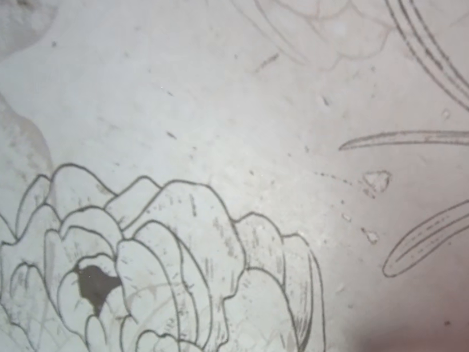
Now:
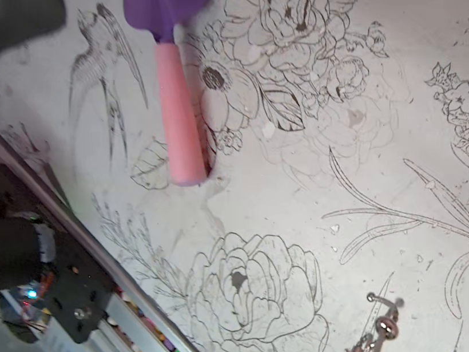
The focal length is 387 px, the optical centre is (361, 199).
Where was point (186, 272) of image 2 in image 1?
out of view
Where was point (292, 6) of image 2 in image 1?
out of view
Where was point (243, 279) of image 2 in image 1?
[110, 284]
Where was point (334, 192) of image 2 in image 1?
[386, 77]
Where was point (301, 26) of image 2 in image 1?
out of view
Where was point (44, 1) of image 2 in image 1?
moved
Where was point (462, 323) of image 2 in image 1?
out of view
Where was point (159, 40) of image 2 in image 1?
out of view
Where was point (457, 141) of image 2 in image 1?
out of view
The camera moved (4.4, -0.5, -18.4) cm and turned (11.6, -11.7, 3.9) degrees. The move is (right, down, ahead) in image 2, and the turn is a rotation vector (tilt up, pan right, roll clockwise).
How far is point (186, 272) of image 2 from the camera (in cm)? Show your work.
Match in image 1: out of view, so can't triangulate
Depth by eye ≈ 33.1 cm
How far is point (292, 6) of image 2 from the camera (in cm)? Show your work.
Match in image 1: out of view, so can't triangulate
Depth by eye ≈ 28.6 cm
